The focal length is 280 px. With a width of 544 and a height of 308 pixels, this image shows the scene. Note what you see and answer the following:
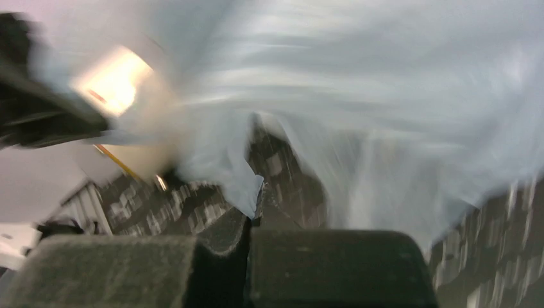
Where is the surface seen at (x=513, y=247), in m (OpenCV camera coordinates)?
(0.285, 0.107, 0.325)

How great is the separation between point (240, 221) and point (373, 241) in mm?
64

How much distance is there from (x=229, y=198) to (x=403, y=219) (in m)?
0.303

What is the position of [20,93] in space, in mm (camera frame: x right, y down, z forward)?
(-191, -48, 209)

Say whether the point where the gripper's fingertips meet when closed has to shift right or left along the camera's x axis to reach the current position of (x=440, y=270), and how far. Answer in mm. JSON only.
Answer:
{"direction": "right", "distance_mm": 215}

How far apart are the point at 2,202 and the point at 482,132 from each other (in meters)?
1.006

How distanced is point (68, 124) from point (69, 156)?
637mm

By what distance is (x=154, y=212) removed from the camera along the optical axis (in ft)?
1.942

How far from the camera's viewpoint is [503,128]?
37.5 centimetres

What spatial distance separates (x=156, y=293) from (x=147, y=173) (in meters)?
0.608

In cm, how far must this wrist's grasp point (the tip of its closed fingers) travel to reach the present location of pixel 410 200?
32.2

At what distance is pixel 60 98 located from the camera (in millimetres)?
212

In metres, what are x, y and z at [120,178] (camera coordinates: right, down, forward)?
(-0.392, 0.056, 0.711)

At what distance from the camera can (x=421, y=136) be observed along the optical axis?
15.16 inches

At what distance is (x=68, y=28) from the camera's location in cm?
61.1

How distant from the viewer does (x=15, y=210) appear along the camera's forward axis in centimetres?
69.9

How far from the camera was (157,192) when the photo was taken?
62.4 centimetres

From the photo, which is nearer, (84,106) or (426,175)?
(84,106)

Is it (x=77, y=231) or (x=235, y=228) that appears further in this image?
(x=77, y=231)

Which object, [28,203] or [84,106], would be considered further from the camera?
[28,203]

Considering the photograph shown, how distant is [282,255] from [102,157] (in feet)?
2.975

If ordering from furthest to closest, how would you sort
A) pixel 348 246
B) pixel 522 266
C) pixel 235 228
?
pixel 522 266 → pixel 235 228 → pixel 348 246

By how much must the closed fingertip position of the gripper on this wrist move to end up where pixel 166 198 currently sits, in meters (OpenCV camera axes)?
(-0.222, 0.073, 0.453)

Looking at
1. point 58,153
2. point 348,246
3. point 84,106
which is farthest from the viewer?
point 58,153

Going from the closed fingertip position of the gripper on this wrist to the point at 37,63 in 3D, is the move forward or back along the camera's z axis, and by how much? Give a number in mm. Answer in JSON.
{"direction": "forward", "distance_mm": 74}

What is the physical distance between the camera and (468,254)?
0.338 meters

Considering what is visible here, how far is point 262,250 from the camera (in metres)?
0.036
